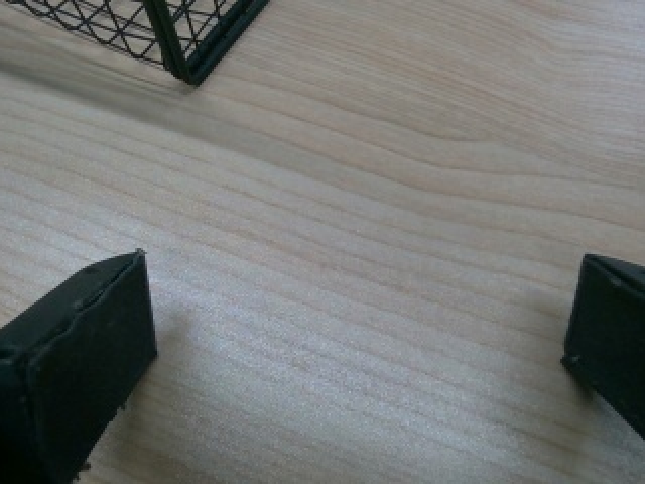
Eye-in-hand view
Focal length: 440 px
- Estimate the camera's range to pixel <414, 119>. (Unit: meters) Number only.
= 0.127
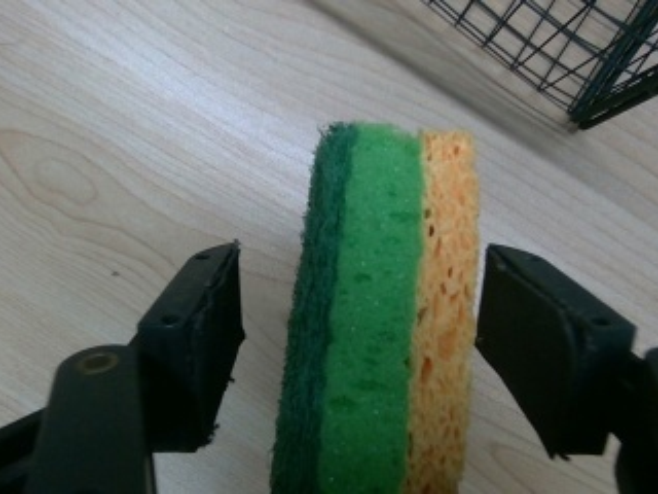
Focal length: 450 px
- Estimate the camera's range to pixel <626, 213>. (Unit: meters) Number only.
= 0.169
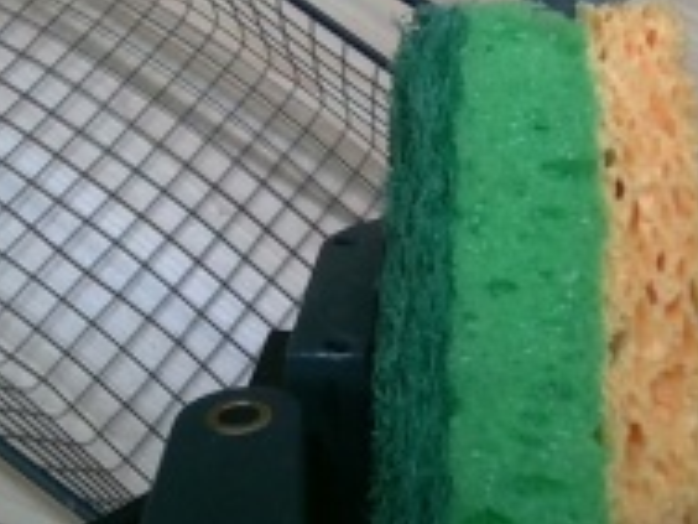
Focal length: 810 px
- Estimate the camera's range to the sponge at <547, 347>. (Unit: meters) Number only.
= 0.063
